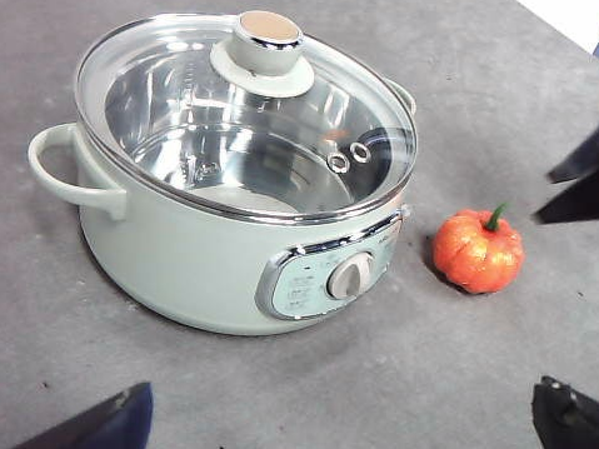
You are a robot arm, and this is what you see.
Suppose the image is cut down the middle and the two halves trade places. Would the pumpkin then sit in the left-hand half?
yes
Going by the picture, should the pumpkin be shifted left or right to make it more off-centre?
right
